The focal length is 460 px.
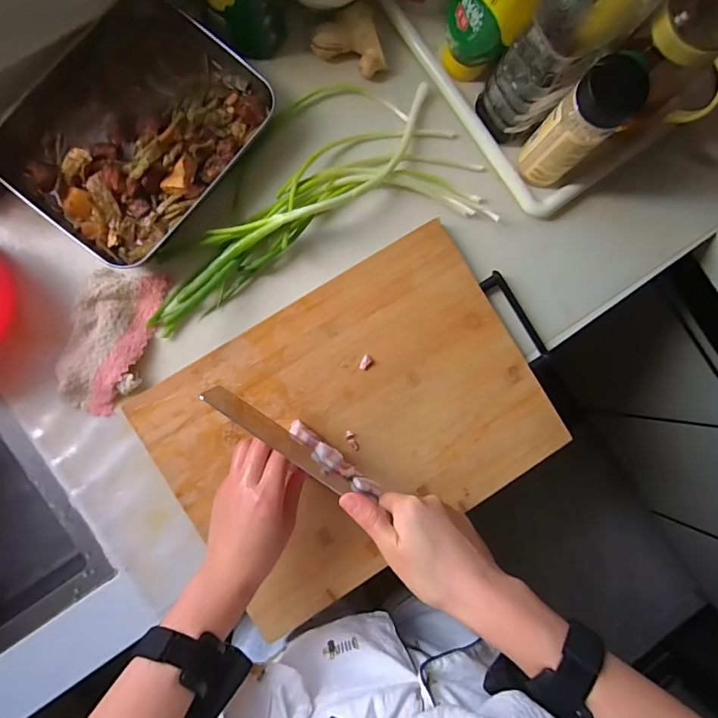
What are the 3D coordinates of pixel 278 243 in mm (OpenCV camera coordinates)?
(-88, -126, 504)

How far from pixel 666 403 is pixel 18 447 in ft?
4.190

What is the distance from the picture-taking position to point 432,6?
0.465 m

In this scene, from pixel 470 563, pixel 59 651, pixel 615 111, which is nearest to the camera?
pixel 470 563

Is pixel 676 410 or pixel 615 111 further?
pixel 676 410

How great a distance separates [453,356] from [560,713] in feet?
1.053

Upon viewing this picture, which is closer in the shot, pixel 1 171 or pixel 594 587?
pixel 1 171

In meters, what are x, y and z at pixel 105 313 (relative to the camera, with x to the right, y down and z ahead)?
(-0.269, -0.048, 0.489)

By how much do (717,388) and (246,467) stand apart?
2.938 feet

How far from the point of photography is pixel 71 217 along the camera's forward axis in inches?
19.17

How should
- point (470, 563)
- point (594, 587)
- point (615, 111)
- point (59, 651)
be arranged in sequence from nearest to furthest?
point (470, 563)
point (615, 111)
point (59, 651)
point (594, 587)

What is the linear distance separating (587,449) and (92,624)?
1.445 metres

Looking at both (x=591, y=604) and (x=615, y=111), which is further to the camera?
(x=591, y=604)

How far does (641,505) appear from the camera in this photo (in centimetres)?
142.5

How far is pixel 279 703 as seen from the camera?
376 millimetres

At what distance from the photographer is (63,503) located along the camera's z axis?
1.632ft

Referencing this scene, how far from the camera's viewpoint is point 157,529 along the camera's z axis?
49.8 cm

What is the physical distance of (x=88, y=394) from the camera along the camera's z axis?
49.1 centimetres

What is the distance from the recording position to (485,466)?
1.690 ft

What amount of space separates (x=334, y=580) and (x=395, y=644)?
0.293 feet

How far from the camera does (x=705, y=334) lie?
76.5 cm

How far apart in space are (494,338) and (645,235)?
0.791 ft

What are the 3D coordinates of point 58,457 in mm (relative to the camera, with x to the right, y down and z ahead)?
(-318, 104, 488)
